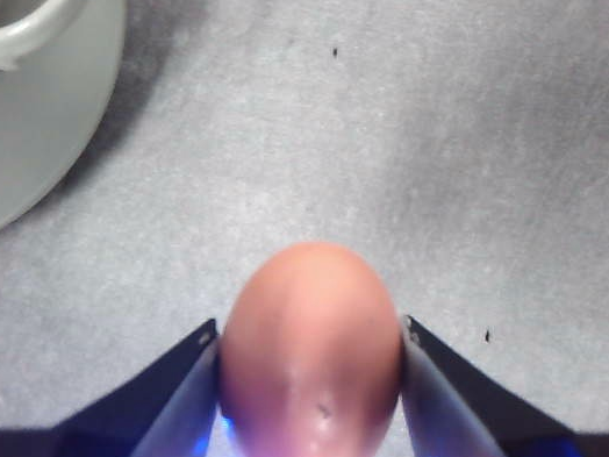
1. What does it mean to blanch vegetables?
boil briefly, then cool in ice water
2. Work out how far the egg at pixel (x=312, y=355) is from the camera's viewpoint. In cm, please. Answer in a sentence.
The camera is 10.3 cm from the egg at pixel (x=312, y=355).
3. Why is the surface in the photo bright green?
The surface isn't bright green; it's grey.
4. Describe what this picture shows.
A smooth orange-brown egg-shaped object sits between two gripper fingers over a speckled grey surface, with part of a pale rounded dish in the top left corner.
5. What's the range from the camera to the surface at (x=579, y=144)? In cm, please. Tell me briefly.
Looks like 26.6 cm.
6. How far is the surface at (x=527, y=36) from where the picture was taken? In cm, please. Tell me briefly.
About 27.0 cm.
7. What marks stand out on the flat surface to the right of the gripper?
a small dark speck
